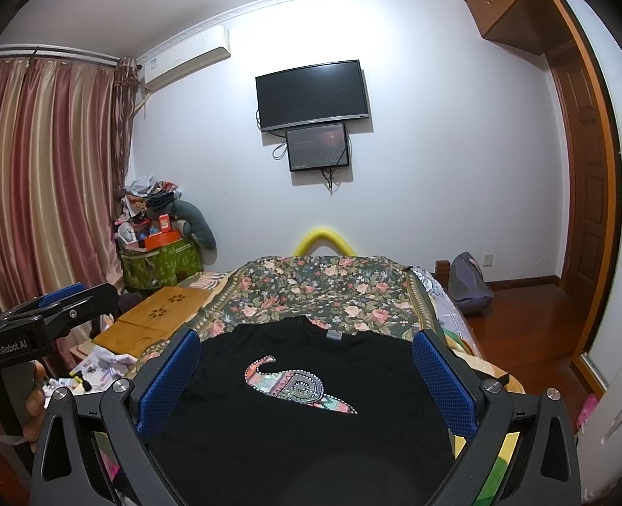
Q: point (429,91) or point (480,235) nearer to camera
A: point (429,91)
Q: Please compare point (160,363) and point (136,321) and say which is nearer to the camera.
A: point (160,363)
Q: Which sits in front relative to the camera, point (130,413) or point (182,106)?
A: point (130,413)
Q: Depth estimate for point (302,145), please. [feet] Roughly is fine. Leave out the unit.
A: 5
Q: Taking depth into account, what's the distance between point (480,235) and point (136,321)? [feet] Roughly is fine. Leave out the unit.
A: 7
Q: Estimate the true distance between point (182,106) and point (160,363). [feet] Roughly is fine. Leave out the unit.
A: 7
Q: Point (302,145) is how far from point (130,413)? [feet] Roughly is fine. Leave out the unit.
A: 5
